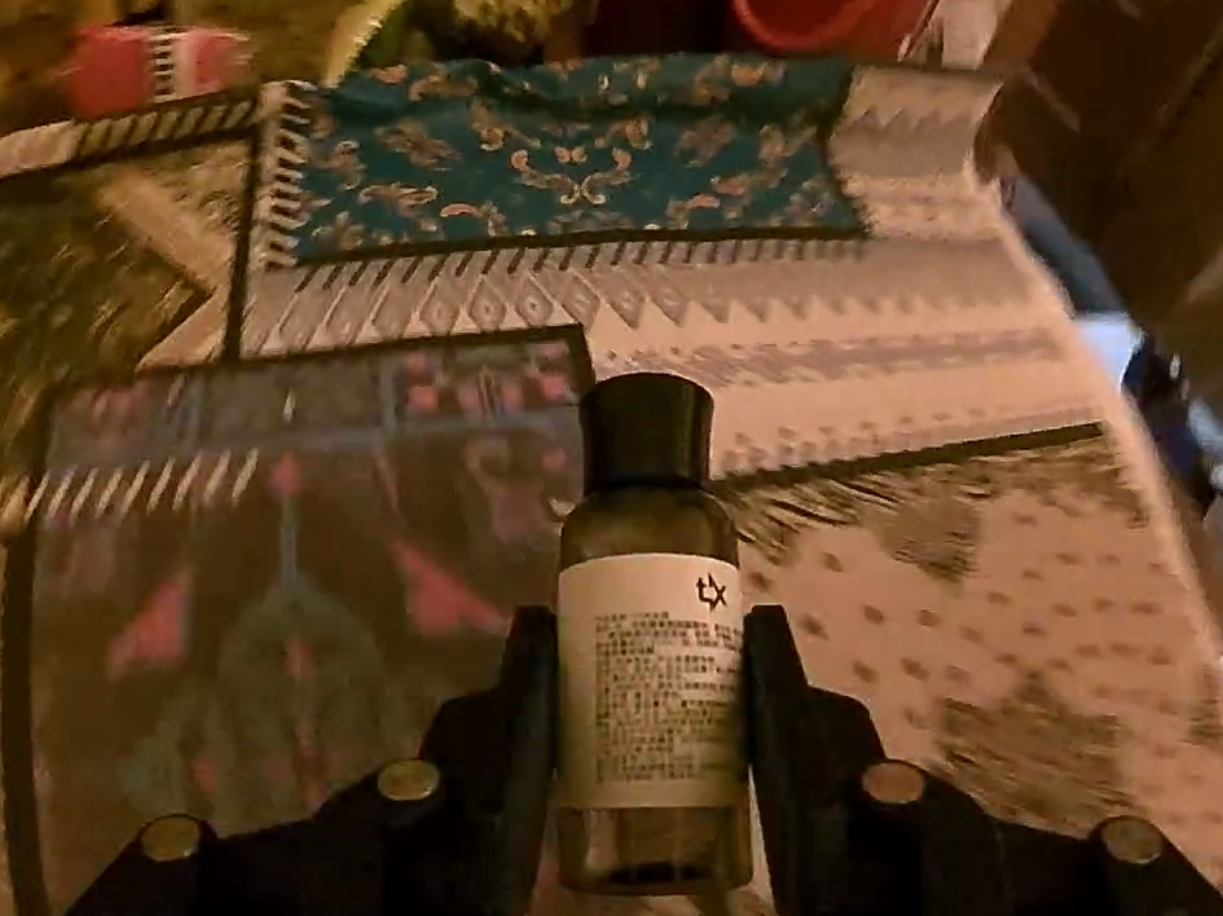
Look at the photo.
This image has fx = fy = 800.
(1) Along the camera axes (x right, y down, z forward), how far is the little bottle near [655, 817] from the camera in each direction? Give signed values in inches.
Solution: (0.0, 2.0, 3.8)
